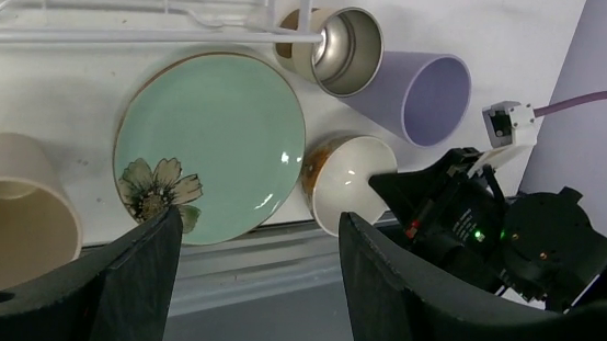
If the tan cup at column 3, row 222 were slid sideways to the nearer side edge of the photo, which edge would it reach, left or right?
Answer: left
If only the tan cup at column 3, row 222 can be moved, which way, left or right, should it go in the camera image to line up with the gripper?
Answer: right
